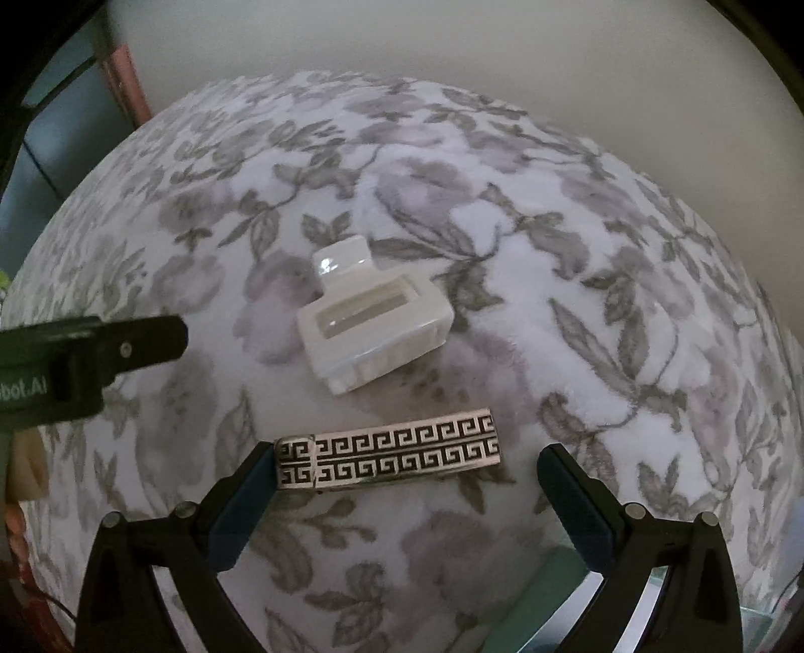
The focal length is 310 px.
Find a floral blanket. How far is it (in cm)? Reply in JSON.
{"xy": [609, 329], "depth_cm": 12.7}
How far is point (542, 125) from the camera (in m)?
0.21
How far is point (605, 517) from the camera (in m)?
0.06
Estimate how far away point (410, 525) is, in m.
0.10
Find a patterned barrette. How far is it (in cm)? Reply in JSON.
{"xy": [462, 440], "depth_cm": 11.0}
